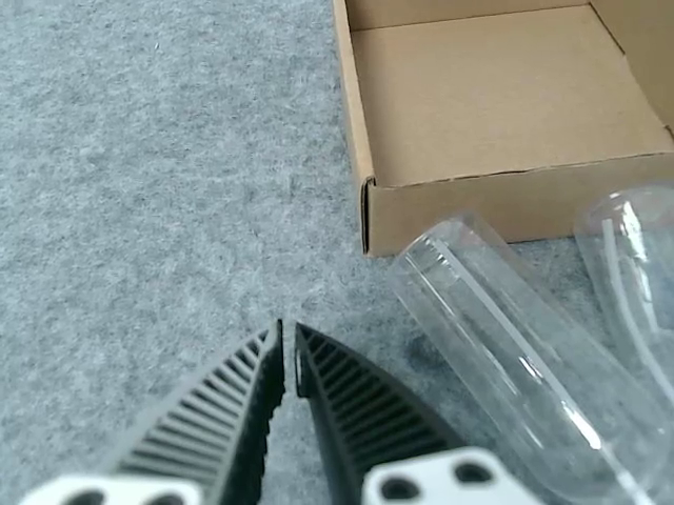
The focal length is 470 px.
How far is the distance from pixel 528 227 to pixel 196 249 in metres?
0.141

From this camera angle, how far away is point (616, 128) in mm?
229

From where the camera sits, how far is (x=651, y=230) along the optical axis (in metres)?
0.177

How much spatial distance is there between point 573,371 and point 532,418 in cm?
2.2

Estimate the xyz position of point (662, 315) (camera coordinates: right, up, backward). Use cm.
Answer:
(11.3, -1.9, -16.5)

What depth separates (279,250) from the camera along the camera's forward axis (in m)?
0.209

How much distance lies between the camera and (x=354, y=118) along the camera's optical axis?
0.170 metres

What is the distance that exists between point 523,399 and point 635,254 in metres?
0.070

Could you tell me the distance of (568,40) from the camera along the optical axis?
261 mm

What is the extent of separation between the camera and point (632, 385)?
15.7cm

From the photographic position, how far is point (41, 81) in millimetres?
282

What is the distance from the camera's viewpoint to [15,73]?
287 mm

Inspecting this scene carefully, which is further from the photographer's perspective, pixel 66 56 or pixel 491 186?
pixel 66 56

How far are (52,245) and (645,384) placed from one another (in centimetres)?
24.9

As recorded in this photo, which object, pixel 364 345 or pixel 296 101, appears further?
pixel 296 101

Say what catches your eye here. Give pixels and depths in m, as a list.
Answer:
- cardboard box [506,205]: 0.172 m

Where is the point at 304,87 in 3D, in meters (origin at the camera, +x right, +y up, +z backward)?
(-0.017, 0.094, -0.261)

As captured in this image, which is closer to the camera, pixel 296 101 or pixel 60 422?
pixel 60 422
